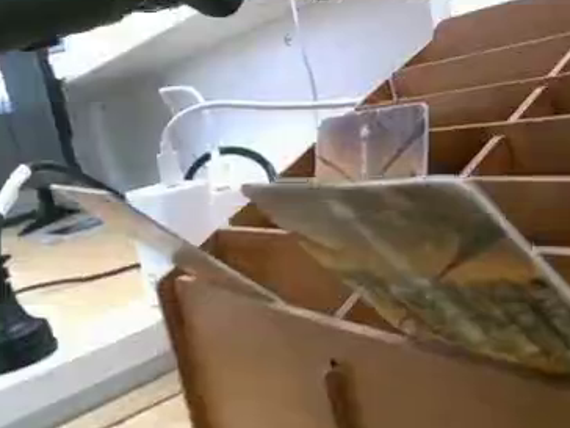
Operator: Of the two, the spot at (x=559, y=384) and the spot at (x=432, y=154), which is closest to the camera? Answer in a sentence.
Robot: The spot at (x=559, y=384) is nearer.
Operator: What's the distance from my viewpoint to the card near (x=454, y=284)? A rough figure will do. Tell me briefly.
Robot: Maybe 10 cm.
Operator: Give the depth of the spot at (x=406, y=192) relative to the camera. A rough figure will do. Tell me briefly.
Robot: Roughly 8 cm.
